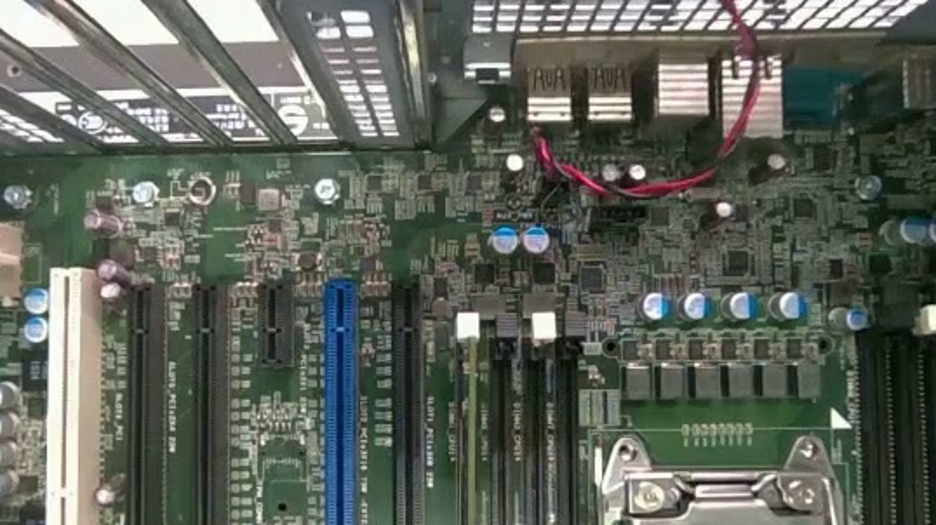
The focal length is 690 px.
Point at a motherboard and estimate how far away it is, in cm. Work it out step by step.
Location: (361, 352)
Opposite edges: (17, 419), (861, 397)
Apparent size = sqrt((861 - 17)^2 + (419 - 397)^2) = 844 px
Real size: about 26.6 cm
Depth = focal length * real size / apparent size = 690 * 26.6 / 844 = 21.7 cm
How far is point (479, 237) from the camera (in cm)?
21.7
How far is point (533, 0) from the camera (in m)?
0.164
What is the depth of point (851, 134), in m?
0.217
